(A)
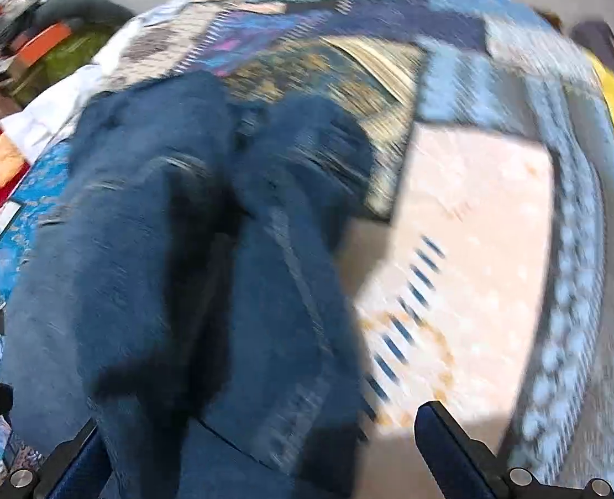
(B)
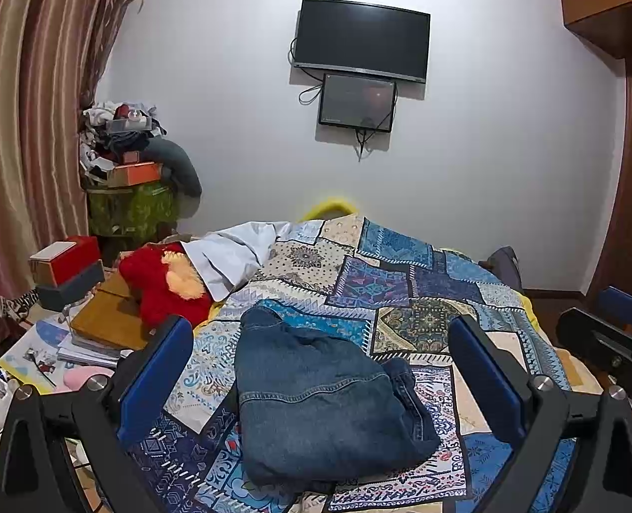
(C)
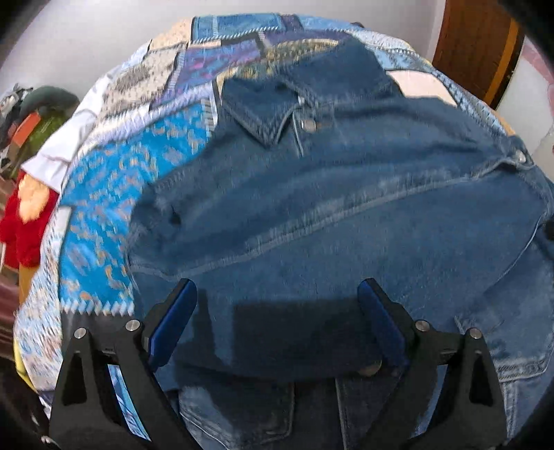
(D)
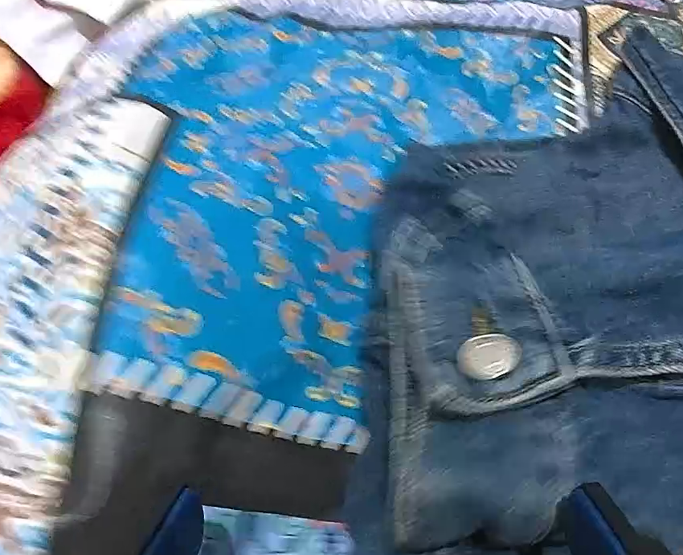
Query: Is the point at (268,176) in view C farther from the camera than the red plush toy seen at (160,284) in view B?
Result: nope
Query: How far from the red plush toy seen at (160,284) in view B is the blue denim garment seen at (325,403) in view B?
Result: 18.3 inches
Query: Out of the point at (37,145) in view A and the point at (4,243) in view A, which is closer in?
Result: the point at (4,243) in view A
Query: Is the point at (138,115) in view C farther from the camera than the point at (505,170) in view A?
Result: yep
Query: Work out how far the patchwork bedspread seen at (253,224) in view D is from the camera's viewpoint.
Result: 8.0 inches
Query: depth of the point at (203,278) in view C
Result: 6.1 inches
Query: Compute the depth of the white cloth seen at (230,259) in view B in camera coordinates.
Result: 33.1 inches
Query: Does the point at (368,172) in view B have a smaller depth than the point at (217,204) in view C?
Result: nope
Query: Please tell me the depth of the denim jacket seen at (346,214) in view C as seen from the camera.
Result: 5.4 inches
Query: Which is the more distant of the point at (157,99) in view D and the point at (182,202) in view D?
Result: the point at (157,99) in view D
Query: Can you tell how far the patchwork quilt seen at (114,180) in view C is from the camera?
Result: 9.1 inches
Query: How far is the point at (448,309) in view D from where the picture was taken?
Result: 7.0 inches
